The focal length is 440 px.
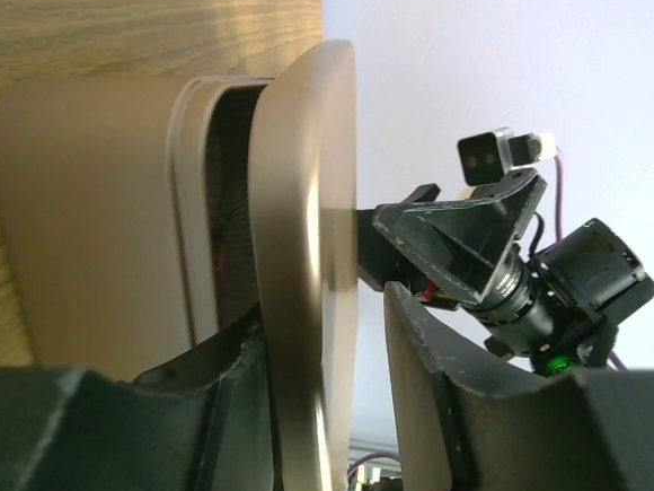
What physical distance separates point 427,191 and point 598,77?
0.306m

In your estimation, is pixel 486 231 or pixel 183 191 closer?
pixel 183 191

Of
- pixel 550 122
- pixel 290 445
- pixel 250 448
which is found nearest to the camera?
pixel 250 448

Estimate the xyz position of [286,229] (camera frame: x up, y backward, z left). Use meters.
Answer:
(0.003, -0.089, 0.008)

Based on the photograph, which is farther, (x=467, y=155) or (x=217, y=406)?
(x=467, y=155)

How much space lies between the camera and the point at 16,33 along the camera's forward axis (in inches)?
4.66

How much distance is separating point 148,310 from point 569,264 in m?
0.309

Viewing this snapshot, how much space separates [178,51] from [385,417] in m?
0.741

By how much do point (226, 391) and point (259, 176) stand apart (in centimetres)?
4.1

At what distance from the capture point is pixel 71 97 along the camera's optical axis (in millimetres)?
114

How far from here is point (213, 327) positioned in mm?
131

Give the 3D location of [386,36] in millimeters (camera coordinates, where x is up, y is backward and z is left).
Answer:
(248, -517, -71)

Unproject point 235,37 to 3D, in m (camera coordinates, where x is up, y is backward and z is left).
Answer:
(0.119, -0.253, 0.053)

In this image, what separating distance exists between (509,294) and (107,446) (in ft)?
1.026

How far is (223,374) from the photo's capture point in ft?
0.246

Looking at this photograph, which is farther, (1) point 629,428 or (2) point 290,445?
(2) point 290,445

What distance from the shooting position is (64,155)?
111 mm

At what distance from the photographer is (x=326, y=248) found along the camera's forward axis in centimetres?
10.7

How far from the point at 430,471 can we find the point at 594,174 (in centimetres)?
58.8

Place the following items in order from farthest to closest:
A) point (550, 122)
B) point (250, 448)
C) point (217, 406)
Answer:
point (550, 122)
point (250, 448)
point (217, 406)

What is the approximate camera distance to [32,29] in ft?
0.403

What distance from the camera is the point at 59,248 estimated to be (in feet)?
0.395

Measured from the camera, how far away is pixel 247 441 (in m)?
0.079
